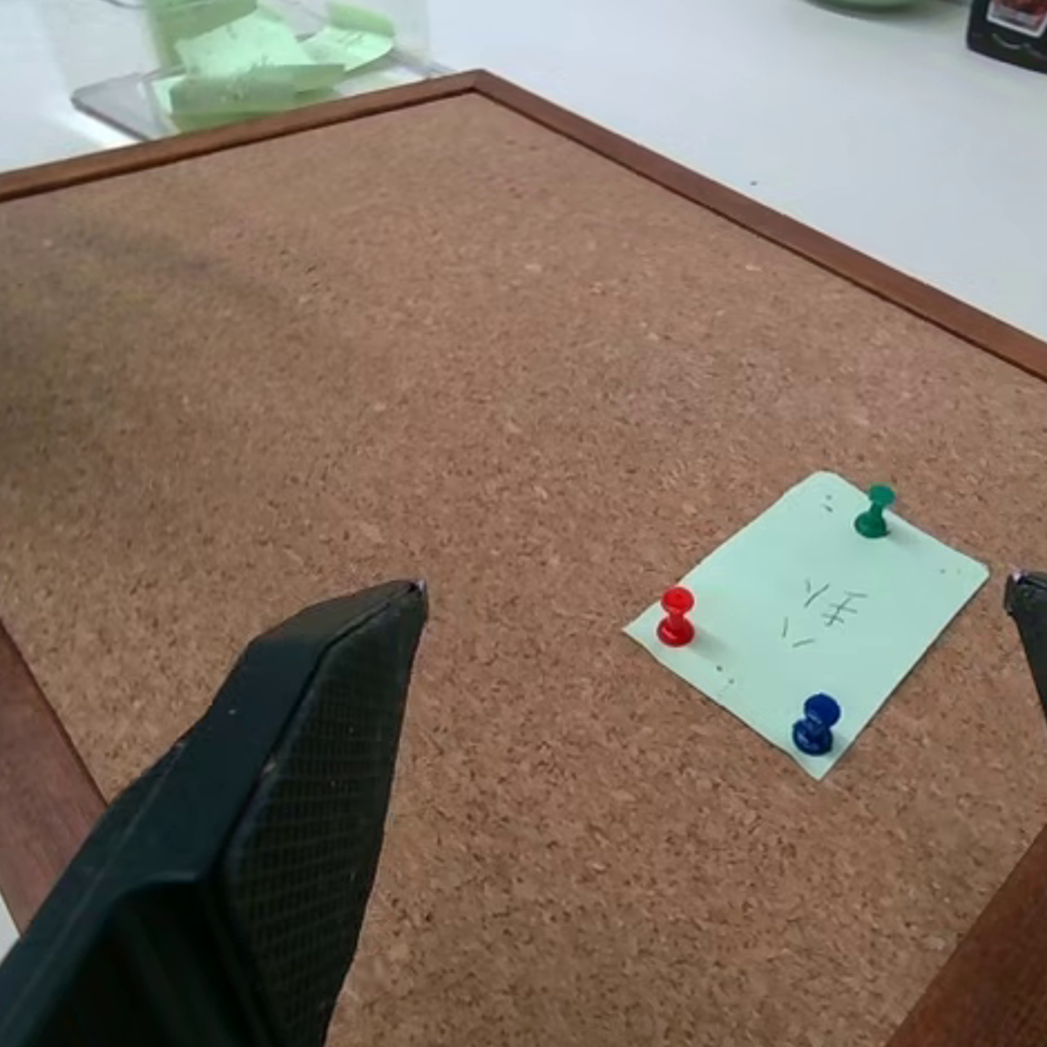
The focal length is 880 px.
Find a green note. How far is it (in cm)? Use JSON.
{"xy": [807, 610], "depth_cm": 19.3}
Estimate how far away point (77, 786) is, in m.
0.152
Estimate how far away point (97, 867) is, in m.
0.057
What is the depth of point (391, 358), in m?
0.249
